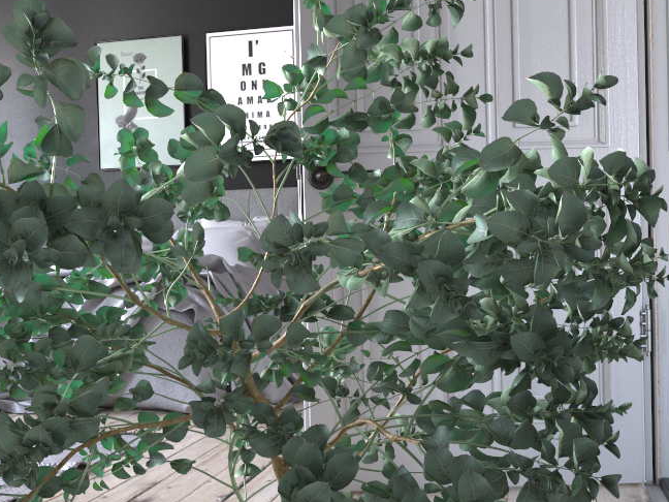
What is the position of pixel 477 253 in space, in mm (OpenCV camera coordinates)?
(120, 2, 778)

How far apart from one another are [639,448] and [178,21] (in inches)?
226

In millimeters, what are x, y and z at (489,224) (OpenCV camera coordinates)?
(115, -19, 684)

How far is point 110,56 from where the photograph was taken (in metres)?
1.02

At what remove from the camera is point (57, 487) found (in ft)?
3.39

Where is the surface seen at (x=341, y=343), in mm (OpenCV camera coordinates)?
(10, 136, 1347)

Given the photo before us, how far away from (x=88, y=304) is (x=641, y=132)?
9.63 ft

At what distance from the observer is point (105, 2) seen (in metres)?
7.69

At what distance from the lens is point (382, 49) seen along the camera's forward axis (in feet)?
3.50

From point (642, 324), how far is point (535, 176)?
2133mm

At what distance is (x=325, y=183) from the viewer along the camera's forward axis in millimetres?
2830

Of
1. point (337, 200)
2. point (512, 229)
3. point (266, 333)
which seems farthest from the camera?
point (337, 200)

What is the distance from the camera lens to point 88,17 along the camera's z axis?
772cm

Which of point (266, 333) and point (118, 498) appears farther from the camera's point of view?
point (118, 498)

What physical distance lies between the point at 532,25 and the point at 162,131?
505cm

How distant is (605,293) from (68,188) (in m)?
0.47

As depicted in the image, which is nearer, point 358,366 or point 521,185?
point 521,185

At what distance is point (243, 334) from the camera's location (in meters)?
0.81

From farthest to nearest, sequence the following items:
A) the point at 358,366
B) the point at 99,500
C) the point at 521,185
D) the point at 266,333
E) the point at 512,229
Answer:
1. the point at 99,500
2. the point at 358,366
3. the point at 266,333
4. the point at 521,185
5. the point at 512,229

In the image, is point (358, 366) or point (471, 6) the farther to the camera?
point (471, 6)

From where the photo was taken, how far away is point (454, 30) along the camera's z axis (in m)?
2.87

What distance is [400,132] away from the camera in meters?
2.88

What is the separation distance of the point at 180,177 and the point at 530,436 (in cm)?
37
